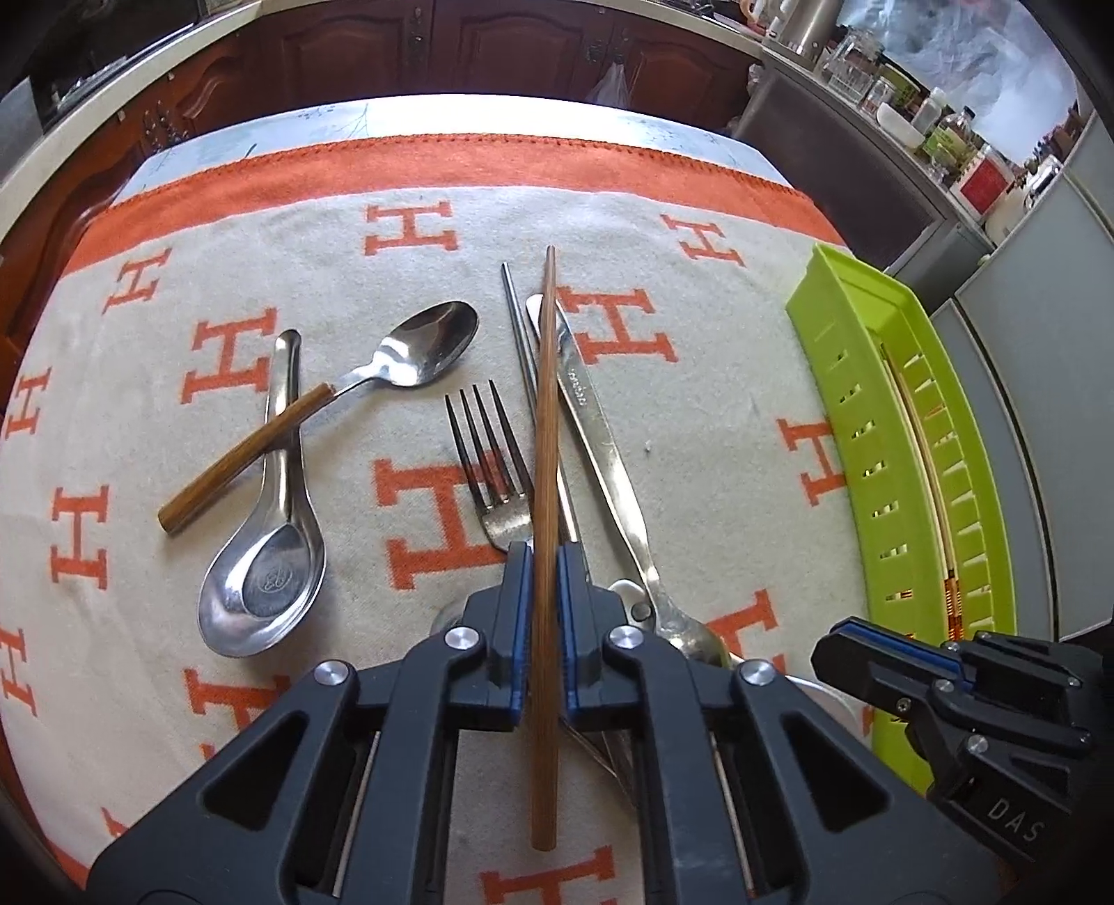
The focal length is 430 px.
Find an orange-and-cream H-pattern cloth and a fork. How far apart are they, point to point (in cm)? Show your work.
Orange-and-cream H-pattern cloth: pixel (682, 259), depth ≈ 22.1 cm
Fork: pixel (505, 510), depth ≈ 14.2 cm
Difference across the image ≈ 15.6 cm
Depth difference = 22.1 - 14.2 = 7.9 cm
Distance = sqrt(difference across the image^2 + depth difference^2) = sqrt(15.6^2 + 7.9^2) = 17.5 cm
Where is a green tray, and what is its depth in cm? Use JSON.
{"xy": [868, 337], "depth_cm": 16.0}
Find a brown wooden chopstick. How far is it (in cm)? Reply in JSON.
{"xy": [543, 714], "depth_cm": 10.1}
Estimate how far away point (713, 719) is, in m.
0.063
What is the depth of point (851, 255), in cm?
30.0
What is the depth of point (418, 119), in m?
0.256
